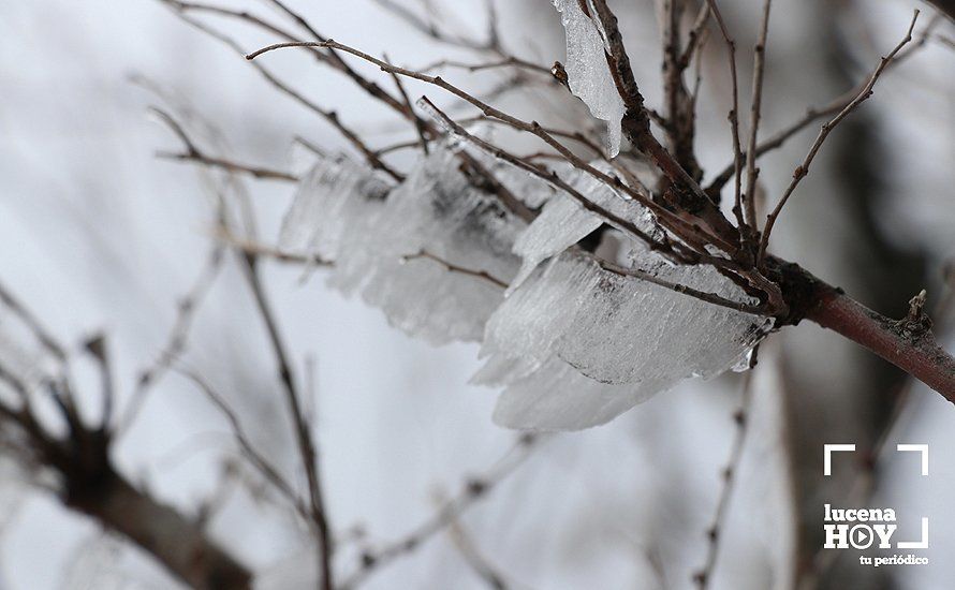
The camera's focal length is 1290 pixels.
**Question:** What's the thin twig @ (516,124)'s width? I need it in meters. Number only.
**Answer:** 0.003

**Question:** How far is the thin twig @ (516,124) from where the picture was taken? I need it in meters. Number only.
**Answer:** 0.413

